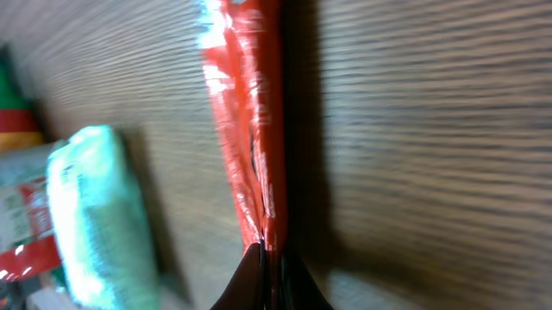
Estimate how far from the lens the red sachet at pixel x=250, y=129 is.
around 8.7 centimetres

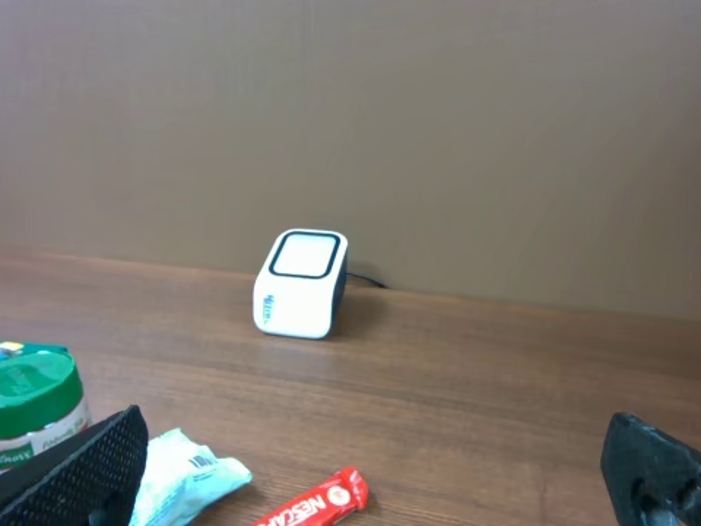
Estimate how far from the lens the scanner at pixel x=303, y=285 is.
around 51.3 centimetres

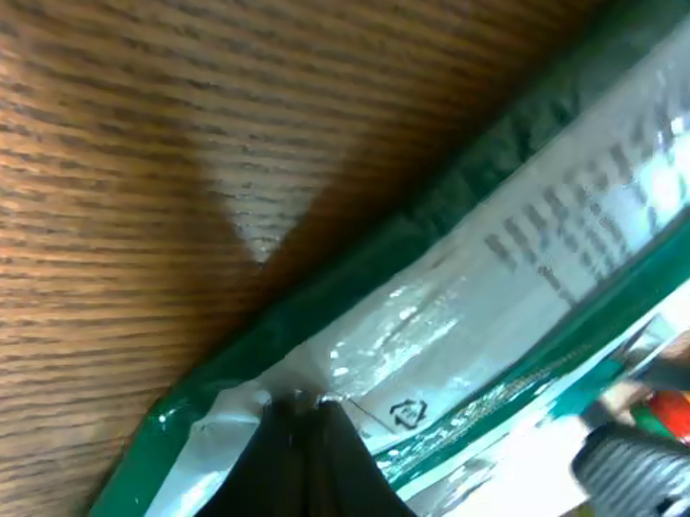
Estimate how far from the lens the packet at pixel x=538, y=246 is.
around 9.5 centimetres

